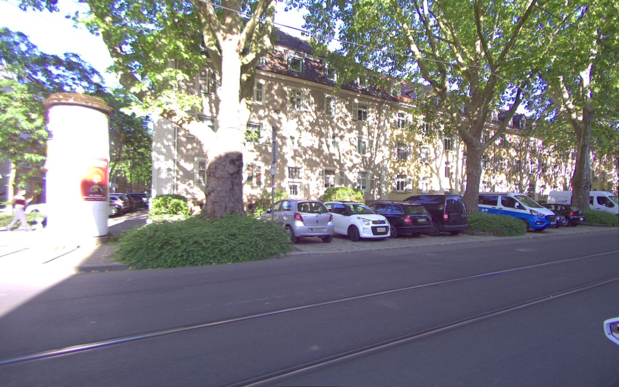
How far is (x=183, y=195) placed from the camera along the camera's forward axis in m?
20.4

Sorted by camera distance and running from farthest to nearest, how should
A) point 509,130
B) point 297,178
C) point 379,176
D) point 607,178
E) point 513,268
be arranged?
point 607,178 → point 509,130 → point 379,176 → point 297,178 → point 513,268

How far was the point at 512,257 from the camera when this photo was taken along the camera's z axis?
8360 millimetres

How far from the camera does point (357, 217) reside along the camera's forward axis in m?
11.7

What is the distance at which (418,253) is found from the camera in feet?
29.9

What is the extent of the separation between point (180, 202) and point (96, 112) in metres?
8.56

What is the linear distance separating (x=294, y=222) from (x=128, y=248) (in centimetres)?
479

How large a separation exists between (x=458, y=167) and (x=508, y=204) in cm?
1918

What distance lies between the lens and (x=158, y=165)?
64.4ft

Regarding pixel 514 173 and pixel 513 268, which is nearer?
pixel 513 268

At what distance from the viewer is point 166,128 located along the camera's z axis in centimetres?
1986

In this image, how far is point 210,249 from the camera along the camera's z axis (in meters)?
7.82

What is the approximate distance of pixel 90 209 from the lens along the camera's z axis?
29.5ft

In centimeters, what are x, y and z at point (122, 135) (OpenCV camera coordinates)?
(-1802, -550, 3016)

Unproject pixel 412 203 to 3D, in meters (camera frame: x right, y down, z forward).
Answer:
(4.13, 0.29, 12.99)

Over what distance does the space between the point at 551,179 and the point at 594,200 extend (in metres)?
25.3

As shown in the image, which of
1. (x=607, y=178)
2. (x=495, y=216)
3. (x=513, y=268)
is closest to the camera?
(x=513, y=268)

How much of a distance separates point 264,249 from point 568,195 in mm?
25054

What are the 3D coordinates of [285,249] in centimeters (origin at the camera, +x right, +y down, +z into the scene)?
(-74, 142, 883)

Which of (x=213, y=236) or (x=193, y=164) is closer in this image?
(x=213, y=236)

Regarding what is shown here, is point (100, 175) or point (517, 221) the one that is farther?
point (517, 221)

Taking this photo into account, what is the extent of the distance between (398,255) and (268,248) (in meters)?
3.51

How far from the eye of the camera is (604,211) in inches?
863
